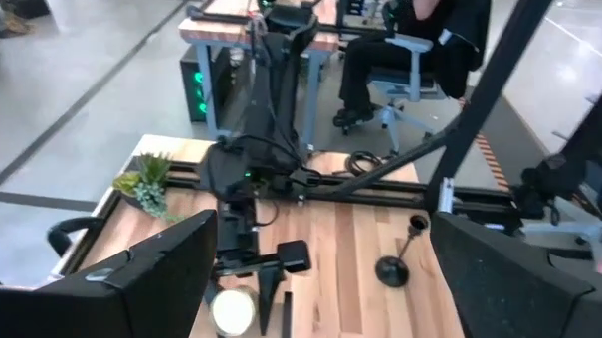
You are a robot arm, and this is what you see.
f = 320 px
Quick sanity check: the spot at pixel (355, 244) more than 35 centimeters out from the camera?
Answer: Yes.
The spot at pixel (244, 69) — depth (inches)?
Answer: Roughly 104.6 inches.
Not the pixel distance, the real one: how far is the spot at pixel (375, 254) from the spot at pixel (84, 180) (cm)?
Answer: Roughly 191.8 centimeters.
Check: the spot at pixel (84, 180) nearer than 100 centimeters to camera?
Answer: No.
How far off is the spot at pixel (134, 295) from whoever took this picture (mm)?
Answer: Roughly 61 millimeters.
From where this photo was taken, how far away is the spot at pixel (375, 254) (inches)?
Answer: Roughly 26.9 inches.
